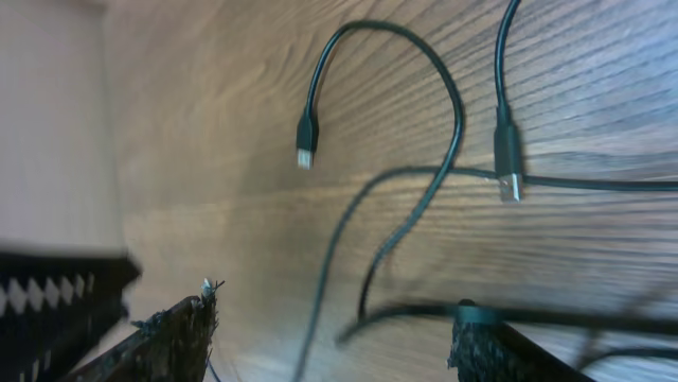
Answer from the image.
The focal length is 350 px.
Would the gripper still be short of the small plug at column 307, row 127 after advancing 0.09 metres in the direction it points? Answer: Yes
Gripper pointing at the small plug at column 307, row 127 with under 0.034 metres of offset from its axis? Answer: Yes
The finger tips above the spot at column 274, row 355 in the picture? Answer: Yes
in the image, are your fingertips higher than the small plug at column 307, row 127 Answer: No
